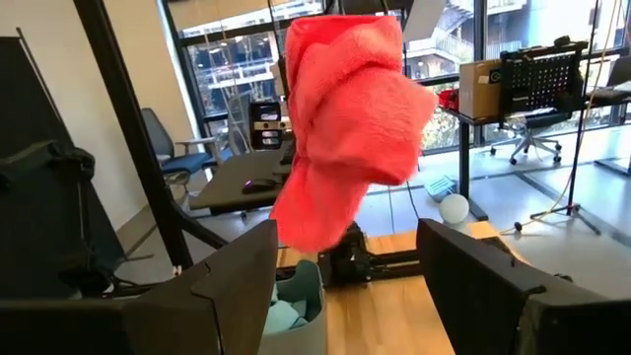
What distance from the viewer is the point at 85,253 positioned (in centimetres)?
70.4

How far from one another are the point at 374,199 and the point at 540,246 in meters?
1.358

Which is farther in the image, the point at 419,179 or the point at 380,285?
the point at 419,179

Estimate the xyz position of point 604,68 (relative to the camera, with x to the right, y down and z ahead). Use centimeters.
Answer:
(221.3, -85.1, 247.5)

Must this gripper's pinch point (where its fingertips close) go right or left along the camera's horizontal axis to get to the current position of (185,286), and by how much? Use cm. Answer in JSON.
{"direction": "left", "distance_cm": 3.7}

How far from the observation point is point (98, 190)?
2.753 meters

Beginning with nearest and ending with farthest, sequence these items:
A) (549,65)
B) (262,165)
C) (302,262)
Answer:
(302,262)
(262,165)
(549,65)

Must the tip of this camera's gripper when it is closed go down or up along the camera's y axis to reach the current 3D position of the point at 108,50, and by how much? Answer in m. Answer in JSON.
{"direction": "up", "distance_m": 0.242}

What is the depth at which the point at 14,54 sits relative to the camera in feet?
6.615

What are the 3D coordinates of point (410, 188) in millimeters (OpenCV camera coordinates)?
(851, 109, 3061)

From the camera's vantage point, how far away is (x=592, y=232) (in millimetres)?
2084

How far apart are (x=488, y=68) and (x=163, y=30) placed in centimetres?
307.1

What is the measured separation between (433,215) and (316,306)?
85.11 inches

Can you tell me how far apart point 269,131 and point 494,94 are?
2.213 metres

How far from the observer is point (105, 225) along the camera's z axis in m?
2.574

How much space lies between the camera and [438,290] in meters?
0.091

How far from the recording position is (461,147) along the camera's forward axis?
8.577 feet

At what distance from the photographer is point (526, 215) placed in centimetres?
238.3

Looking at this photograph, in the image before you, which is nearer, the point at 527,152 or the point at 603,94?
the point at 603,94

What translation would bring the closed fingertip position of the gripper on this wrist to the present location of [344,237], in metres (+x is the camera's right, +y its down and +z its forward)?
(0.041, 0.115, 0.608)

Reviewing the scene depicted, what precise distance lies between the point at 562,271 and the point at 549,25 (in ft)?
9.000

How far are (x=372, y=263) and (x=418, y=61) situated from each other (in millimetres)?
3234

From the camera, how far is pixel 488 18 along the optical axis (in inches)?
129.54

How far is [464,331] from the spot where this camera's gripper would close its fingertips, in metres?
0.044

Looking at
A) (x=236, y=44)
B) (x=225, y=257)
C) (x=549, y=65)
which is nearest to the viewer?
(x=225, y=257)

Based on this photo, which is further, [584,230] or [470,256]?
[584,230]

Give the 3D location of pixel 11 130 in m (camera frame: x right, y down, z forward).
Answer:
(-1.911, -0.288, 1.948)
